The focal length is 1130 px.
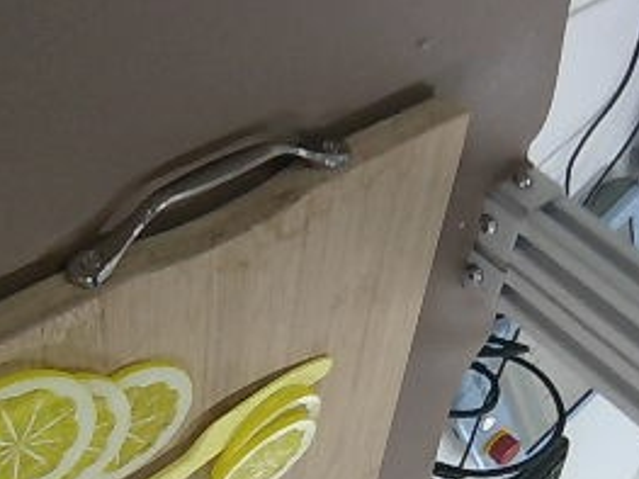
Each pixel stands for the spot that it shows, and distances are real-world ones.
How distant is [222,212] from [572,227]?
0.194 m

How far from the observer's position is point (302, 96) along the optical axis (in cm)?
40.5

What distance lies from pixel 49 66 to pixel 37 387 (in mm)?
102

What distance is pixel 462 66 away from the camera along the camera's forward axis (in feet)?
1.522

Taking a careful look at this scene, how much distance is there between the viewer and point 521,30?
1.569 ft

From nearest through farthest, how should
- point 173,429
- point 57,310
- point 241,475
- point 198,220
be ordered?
1. point 57,310
2. point 198,220
3. point 173,429
4. point 241,475

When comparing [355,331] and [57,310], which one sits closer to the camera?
[57,310]

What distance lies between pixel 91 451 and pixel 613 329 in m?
0.240

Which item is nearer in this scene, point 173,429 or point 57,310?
point 57,310

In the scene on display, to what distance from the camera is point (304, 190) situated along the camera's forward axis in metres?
0.411

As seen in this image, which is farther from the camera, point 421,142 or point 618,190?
point 618,190

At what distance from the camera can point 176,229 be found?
0.392 meters

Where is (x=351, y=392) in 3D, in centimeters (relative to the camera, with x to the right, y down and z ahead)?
(1.5, 7.3, 53.3)

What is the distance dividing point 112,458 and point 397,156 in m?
0.157

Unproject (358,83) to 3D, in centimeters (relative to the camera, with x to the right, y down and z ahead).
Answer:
(1.4, -5.7, 42.2)

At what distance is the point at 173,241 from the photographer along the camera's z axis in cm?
38.7

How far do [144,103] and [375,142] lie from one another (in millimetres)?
111

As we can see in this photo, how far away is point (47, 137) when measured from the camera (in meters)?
0.332

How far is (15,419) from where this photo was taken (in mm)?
357

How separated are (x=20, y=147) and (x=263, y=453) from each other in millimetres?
206

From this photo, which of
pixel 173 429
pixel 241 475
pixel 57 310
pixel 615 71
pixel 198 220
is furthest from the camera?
pixel 615 71

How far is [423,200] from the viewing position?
18.54 inches

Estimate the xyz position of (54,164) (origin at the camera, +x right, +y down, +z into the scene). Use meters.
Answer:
(-0.079, -0.022, 0.340)
